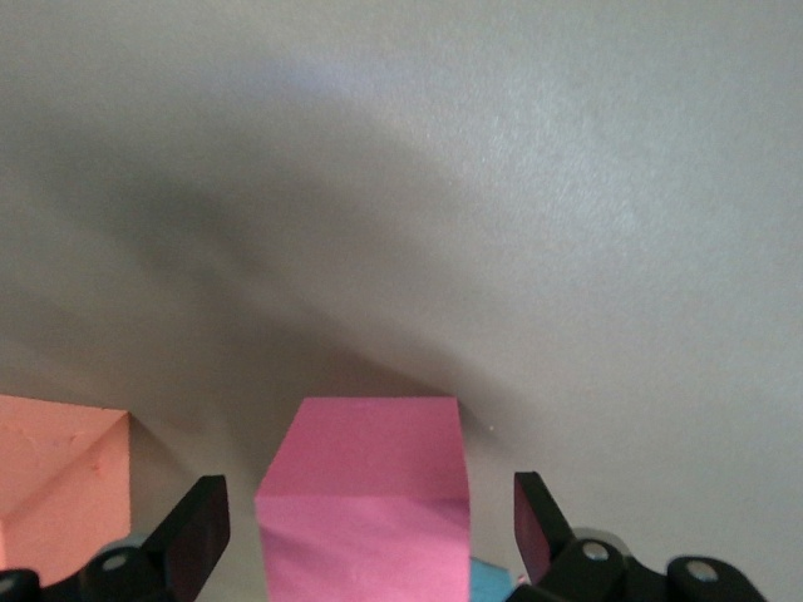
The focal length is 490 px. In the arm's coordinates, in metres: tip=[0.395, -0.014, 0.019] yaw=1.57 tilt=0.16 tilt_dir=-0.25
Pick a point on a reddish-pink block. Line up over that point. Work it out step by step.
Reddish-pink block: at (363, 496)
Spot straight below the gripper: (372, 479)
Gap right in the image ≈ 0.001 m
Gap up in the image ≈ 0.019 m (as if seen from straight overhead; perspective puts the point's pixel below the landing spot)
Image right, in the arm's axes = (cos(yaw), sin(yaw)) = (cos(1.57), sin(1.57)) = (0.001, 1.000)
Image up, in the arm's axes = (-sin(yaw), cos(yaw)) = (-1.000, 0.001)
Move = gap right · image right + gap up · image up = 0.001 · (0.001, 1.000) + 0.019 · (-1.000, 0.001) = (-0.019, 0.001) m
New position = tip + move = (0.395, -0.014) + (-0.019, 0.001) = (0.376, -0.013) m
Length of the move = √((-0.019)² + 0.001²) = 0.019 m
Lined up before the move (within 0.02 m)? 0.019 < 0.02, so yes
